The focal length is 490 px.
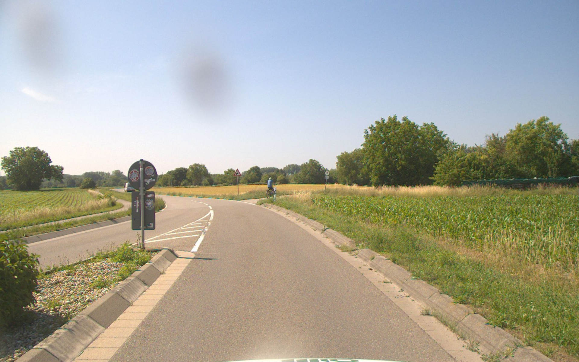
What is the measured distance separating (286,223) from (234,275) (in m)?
9.45

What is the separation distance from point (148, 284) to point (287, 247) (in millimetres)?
4695

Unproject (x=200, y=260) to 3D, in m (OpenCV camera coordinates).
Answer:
(-1.78, 1.51, 9.32)

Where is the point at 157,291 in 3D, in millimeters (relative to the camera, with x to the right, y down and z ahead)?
(-1885, 1494, 6735)

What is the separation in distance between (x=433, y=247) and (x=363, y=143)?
217 feet

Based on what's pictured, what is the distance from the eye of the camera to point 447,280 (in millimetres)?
6513

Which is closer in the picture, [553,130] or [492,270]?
[492,270]

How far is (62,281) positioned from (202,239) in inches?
227

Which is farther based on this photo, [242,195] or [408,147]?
[408,147]

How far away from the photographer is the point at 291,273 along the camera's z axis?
26.6 feet

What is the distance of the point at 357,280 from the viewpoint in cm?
753

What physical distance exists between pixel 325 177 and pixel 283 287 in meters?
42.2

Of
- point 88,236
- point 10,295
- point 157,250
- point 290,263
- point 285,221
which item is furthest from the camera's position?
point 285,221

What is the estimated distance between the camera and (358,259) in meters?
9.62

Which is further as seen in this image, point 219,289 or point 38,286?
point 219,289

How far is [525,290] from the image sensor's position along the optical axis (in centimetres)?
600

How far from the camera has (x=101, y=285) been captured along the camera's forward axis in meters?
6.73

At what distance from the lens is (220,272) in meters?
8.06

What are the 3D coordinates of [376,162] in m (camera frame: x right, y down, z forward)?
(11.71, -2.11, 69.32)

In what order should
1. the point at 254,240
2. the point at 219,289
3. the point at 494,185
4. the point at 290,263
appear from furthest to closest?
the point at 494,185 → the point at 254,240 → the point at 290,263 → the point at 219,289

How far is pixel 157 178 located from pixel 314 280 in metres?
4.20

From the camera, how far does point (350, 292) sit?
262 inches

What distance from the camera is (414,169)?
68.8 m
